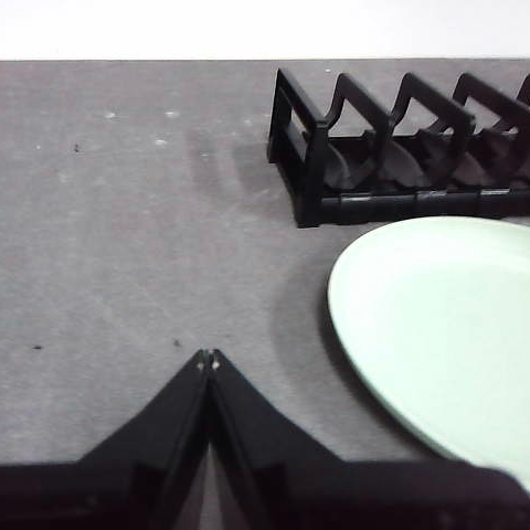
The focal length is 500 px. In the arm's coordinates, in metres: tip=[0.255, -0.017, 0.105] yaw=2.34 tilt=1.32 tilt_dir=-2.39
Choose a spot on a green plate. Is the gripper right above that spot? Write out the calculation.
Green plate: at (455, 330)
Going straight down, the gripper lands: below the image
Error right in the image ≈ 0.144 m
Error up in the image ≈ 0.118 m
Image right, in the arm's axes = (cos(yaw), sin(yaw)) = (cos(2.34), sin(2.34)) = (-0.696, 0.718)
Image up, in the arm's axes = (-sin(yaw), cos(yaw)) = (-0.718, -0.696)
Move = error right × image right + error up × image up = 0.144 × (-0.696, 0.718) + 0.118 × (-0.718, -0.696) = (-0.185, 0.021) m
Target = tip + move = (0.255, -0.017) + (-0.185, 0.021) = (0.070, 0.004) m
Length of the move = √((-0.185)² + 0.021²) = 0.186 m
Lined up (within 0.02 m)? 0.186 ≥ 0.02, so no
